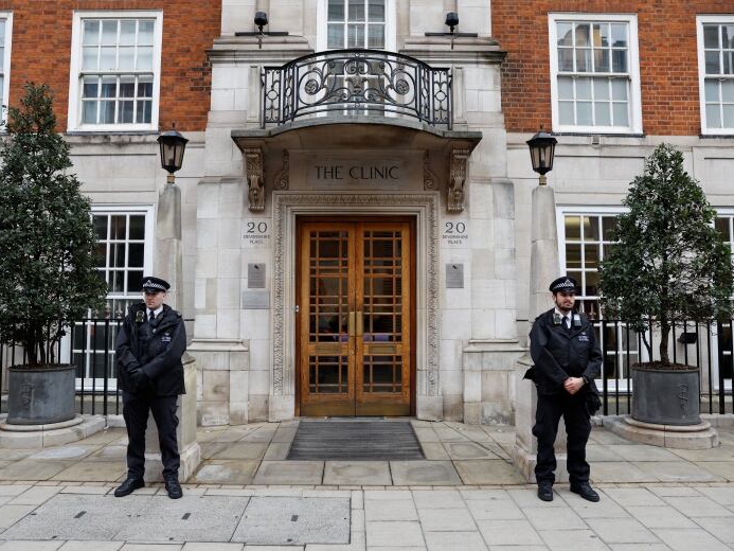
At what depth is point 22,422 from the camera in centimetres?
707

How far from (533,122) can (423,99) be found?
248 centimetres

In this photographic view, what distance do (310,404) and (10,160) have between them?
532 cm

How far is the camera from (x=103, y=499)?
5.13 m

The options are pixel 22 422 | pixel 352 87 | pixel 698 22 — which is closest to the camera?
pixel 22 422

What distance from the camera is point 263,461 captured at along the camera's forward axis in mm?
6384

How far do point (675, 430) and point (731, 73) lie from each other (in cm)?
704

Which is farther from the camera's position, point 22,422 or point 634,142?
point 634,142

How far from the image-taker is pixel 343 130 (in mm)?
7866

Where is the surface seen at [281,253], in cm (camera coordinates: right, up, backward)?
(-131, 33, -850)

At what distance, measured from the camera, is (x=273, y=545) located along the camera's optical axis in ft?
13.9

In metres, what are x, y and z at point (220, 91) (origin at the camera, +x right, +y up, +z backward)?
(-2.30, 2.89, -8.73)

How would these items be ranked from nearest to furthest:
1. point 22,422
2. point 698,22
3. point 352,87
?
point 22,422, point 352,87, point 698,22

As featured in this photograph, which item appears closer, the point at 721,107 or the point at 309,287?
the point at 309,287

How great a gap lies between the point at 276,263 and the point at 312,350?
57.2 inches

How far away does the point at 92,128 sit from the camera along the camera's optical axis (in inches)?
389

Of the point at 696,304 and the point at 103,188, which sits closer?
the point at 696,304

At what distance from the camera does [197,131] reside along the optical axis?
9.75 metres

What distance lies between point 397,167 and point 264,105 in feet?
7.32

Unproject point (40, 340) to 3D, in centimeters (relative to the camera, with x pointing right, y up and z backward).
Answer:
(-437, -87, -740)

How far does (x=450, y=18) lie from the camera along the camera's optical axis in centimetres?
886

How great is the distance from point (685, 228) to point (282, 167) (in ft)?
18.6

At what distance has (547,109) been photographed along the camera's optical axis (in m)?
9.94
